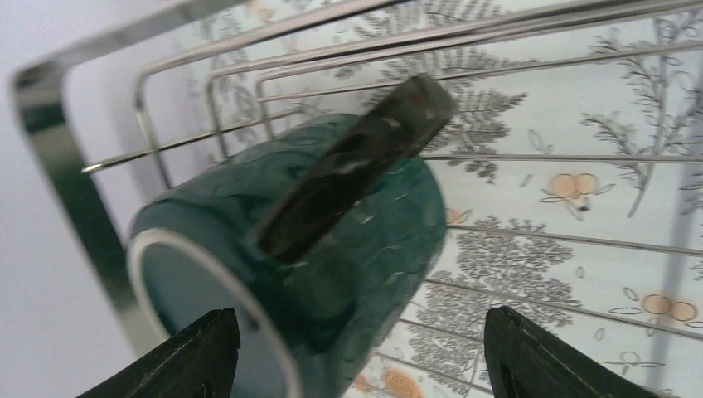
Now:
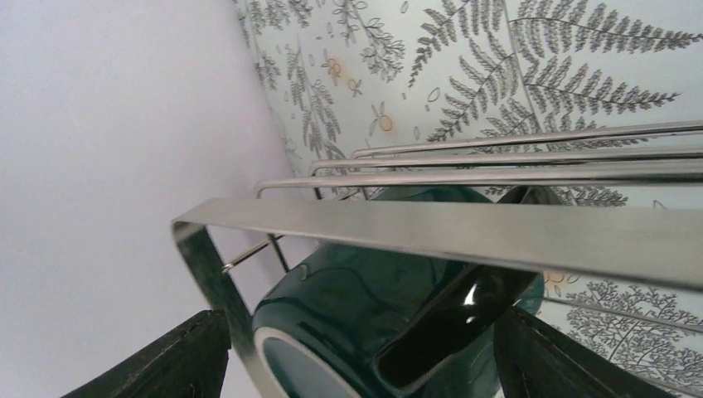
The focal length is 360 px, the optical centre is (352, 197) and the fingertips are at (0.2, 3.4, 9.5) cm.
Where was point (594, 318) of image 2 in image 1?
[480, 258]
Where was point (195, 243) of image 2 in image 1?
[46, 117]
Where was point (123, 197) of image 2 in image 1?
out of view
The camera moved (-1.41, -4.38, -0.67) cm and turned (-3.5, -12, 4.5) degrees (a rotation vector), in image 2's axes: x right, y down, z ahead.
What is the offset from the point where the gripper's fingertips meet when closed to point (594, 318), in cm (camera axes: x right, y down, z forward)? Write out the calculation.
Same point in image 1: (480, 258)
Lens distortion: small
Corrected for the turn = (480, 258) rotated by (3.5, 12, -4.5) degrees = (576, 226)
Parallax in y = 226 - 318 = -92 px
Pixels from centre = 226 - 197 = 29 px
Depth = (focal length * move down - pixels from centre * move ahead) / parallax = (360 * (-4.38) - 29 * (-0.67)) / (-92) = (-1576.8 - (-19.43)) / (-92) = -1557.37 / (-92) = 16.9 cm
Right of the camera: about 11.5 cm
Down from the camera: about 5.8 cm
From the fingertips = (right, down, depth) - fingertips = (11.5, 5.8, 16.9) - (0.2, 3.4, 9.5) = (11.3, 2.4, 7.4) cm
Between the fingers? no
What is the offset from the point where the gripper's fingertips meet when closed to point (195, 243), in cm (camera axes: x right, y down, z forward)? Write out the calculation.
Same point in image 1: (46, 117)
Lens distortion: small
Corrected for the turn = (46, 117) rotated by (3.5, 12, -4.5) degrees = (150, 125)
Parallax in y = 125 - 243 = -118 px
Pixels from centre = 125 - 197 = -72 px
Depth = (focal length * move down - pixels from centre * move ahead) / parallax = (360 * (-4.38) - (-72) * (-0.67)) / (-118) = (-1576.8 - 48.24) / (-118) = -1625.04 / (-118) = 13.8 cm
Right of the camera = (x - centre x) * depth / focal length = (195 - 352) * 13.8 / 360 = -6.0 cm
Down from the camera = (y - centre y) * depth / focal length = (243 - 197) * 13.8 / 360 = 1.8 cm
From the fingertips = (right, down, depth) - fingertips = (-6.0, 1.8, 13.8) - (0.2, 3.4, 9.5) = (-6.2, -1.6, 4.3) cm
Between the fingers? no
